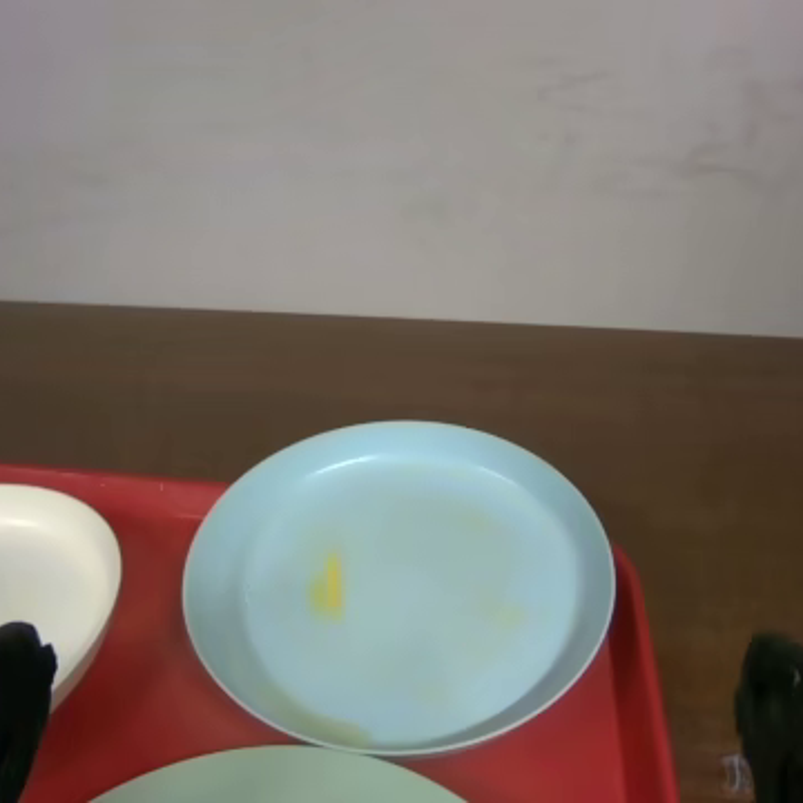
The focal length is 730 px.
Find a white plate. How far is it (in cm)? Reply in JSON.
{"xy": [398, 583], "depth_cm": 33.0}
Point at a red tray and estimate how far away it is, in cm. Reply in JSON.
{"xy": [143, 717], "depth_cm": 28.0}
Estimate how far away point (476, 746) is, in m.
0.267
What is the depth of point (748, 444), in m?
0.449
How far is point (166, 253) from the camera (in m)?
0.644
